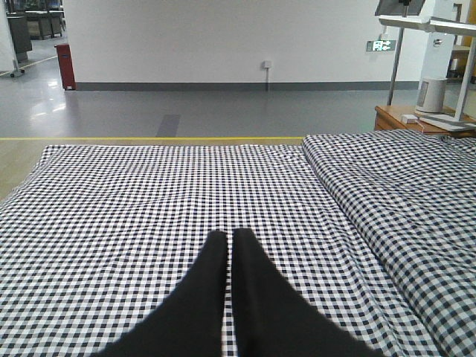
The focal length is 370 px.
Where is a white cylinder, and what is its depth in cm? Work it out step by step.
Pixel: (432, 89)
Edge pixels: (428, 112), (433, 78)
Span in pixels = sqrt((433 - 428)^2 + (112 - 78)^2) = 34 px
Actual span: about 17.5 cm
Depth = focal length * actual span / span in pixels = 370 * 17.5 / 34 = 190.4 cm
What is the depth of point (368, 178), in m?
1.102
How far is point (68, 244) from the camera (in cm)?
89.2
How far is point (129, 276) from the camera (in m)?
0.785
